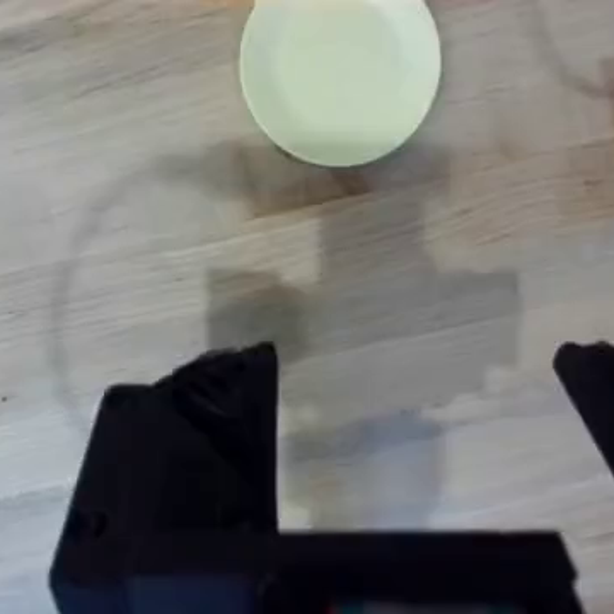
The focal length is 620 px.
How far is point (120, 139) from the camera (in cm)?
36.8
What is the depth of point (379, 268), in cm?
37.9
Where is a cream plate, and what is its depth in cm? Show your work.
Location: (340, 77)
Edges: (241, 83), (439, 83)
Apparent size = 439 - 241 = 198 px
Real size ≈ 11.4 cm
Depth = focal length · real size / apparent size = 620 · 11.4 / 198 = 35.7 cm
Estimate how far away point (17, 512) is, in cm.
40.2
